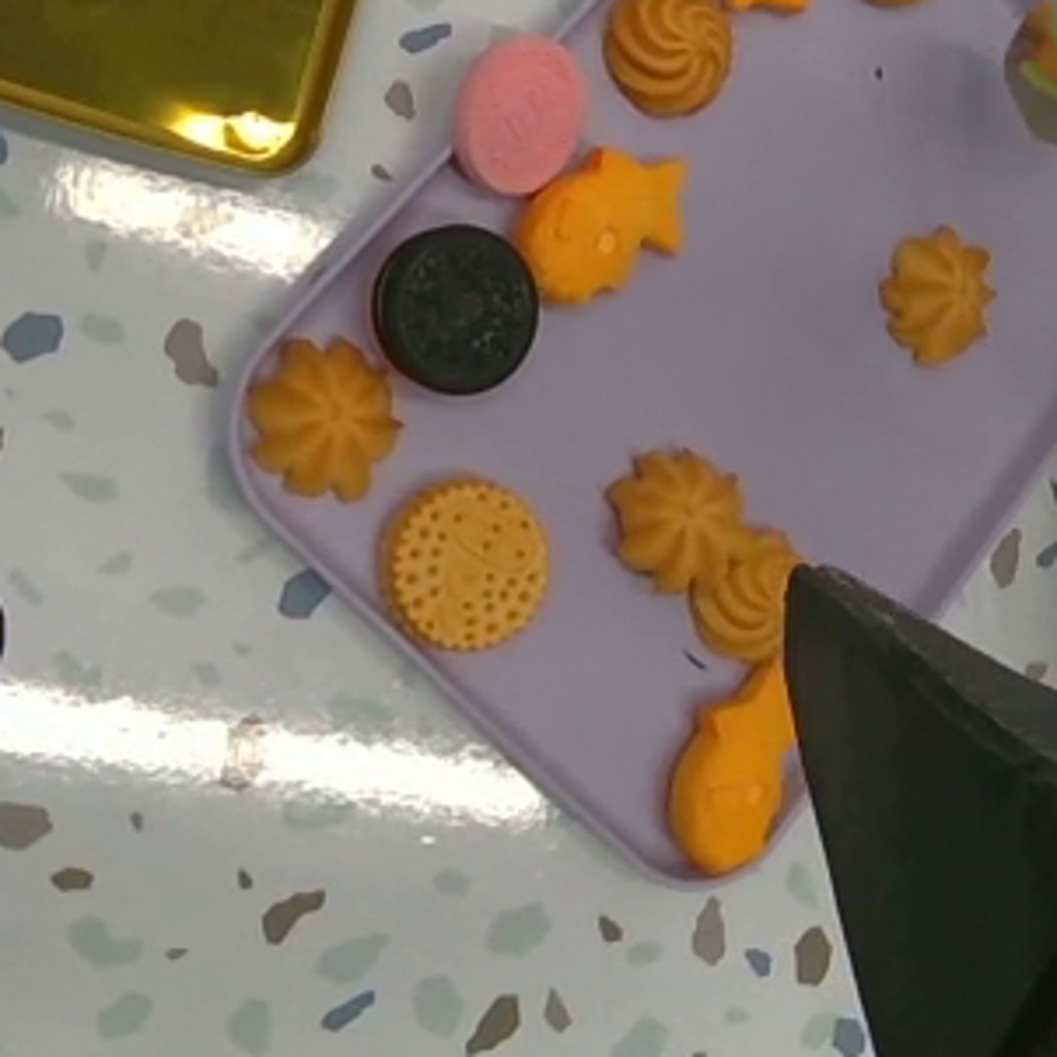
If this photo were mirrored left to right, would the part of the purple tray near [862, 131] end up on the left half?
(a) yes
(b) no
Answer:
a
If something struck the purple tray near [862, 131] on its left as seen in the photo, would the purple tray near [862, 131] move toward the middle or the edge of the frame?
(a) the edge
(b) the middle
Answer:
a
